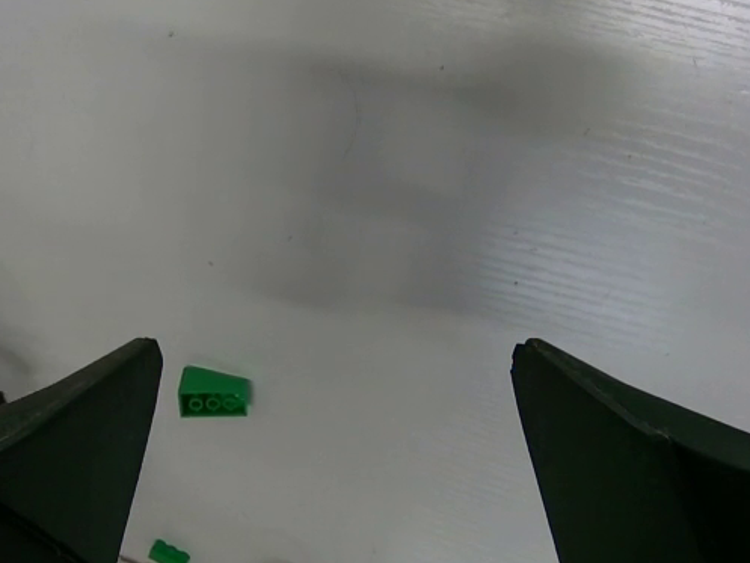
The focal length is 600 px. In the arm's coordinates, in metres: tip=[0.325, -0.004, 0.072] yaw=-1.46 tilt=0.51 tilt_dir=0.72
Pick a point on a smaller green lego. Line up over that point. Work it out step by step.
Smaller green lego: pixel (162, 553)
Spot straight below the gripper: (408, 224)
Offset right in the image ≈ -0.141 m
Offset up in the image ≈ -0.231 m
Image right, in the arm's axes = (cos(yaw), sin(yaw)) = (cos(-1.46), sin(-1.46)) = (0.111, -0.994)
Image up, in the arm's axes = (-sin(yaw), cos(yaw)) = (0.994, 0.111)
Move = offset right × image right + offset up × image up = -0.141 × (0.111, -0.994) + (-0.231) × (0.994, 0.111) = (-0.245, 0.115) m
Target = tip + move = (0.325, -0.004) + (-0.245, 0.115) = (0.080, 0.111) m
Length of the move = √((-0.245)² + 0.115²) = 0.271 m
Lined up before the move (within 0.02 m)? 0.271 ≥ 0.02, so no
